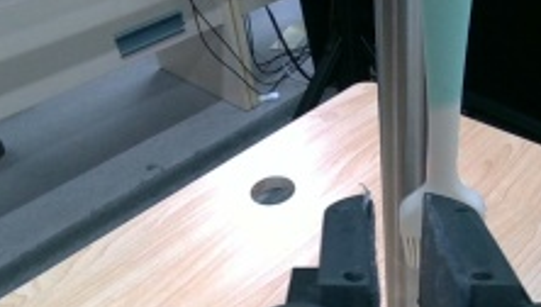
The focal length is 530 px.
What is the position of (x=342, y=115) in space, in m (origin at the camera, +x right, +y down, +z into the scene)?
(0.095, -0.048, 0.691)

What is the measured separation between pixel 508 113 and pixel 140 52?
3.319 ft

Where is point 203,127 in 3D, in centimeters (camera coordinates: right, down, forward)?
(-21.8, -8.1, 184.8)

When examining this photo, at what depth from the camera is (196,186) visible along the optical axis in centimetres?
61.5

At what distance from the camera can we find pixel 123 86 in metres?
2.169

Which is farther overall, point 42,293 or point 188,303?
point 42,293

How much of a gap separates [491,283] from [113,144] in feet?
6.072

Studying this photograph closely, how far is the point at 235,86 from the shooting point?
1.902m

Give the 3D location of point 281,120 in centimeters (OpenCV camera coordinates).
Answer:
(4.3, -10.8, 182.0)

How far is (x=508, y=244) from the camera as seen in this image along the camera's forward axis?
469 mm

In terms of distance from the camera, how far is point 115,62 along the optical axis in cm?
155.1

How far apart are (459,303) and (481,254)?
10 millimetres

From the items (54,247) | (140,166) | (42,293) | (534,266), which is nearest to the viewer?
(534,266)

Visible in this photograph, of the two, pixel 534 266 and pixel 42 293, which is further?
pixel 42 293

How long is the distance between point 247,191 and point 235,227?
5.9cm

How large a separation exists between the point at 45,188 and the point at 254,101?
723mm

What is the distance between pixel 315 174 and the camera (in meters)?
0.601

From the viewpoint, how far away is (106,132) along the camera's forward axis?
6.248ft

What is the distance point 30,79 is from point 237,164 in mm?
979

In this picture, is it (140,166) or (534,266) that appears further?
(140,166)

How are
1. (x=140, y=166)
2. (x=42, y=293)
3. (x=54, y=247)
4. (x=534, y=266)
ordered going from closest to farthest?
(x=534, y=266)
(x=42, y=293)
(x=54, y=247)
(x=140, y=166)

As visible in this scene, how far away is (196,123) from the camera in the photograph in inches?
73.78

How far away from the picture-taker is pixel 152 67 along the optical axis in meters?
2.285
